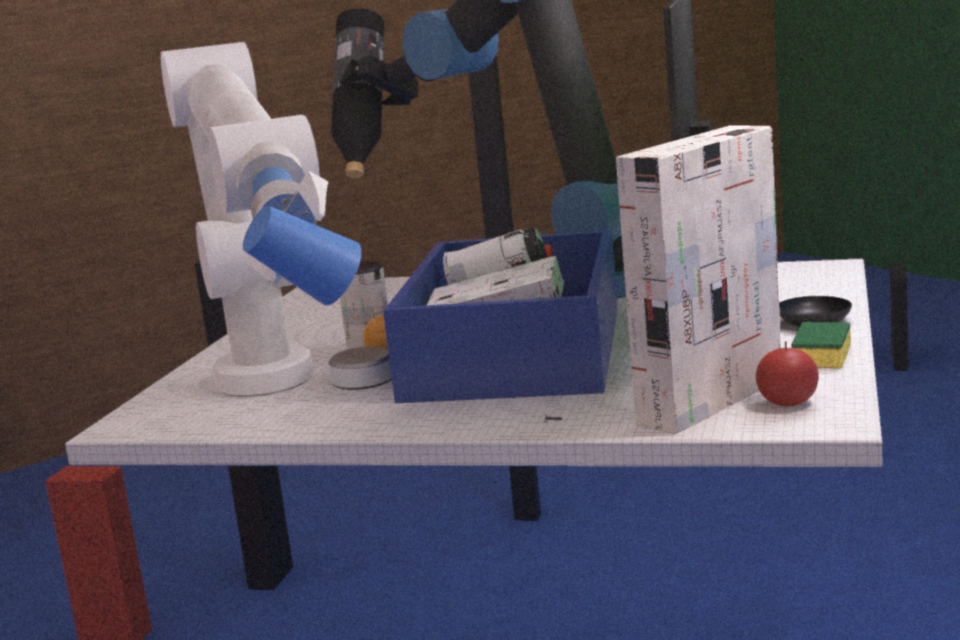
> Farther one, the jar located at <495, 255> or the cup located at <303, 253>?
The jar.
> I want to know how far the bottle located at <356, 95> is from the camera. Roughly is fine. Don't use digits.
Two hundred twenty-four centimetres.
> What's the camera's distance to point <289, 170>? Roughly is fine. Don't use digits.
One hundred forty-five centimetres.
> Q: distance between the bottle located at <356, 95> and the can located at <360, 368>? Roughly is fine. Don't use digits.
Seventy-four centimetres.
> Quick check: how far is the cup located at <303, 253> from point <495, 178>? Roughly is fine. Don't use digits.
One hundred eighty-two centimetres.
> From where the camera stands, is point <386, 481> or the can located at <360, 368> closer?
The can located at <360, 368>.
> Report the depth value at point <485, 322>. Roughly is fine. Don't use digits.
One hundred fifty-five centimetres.
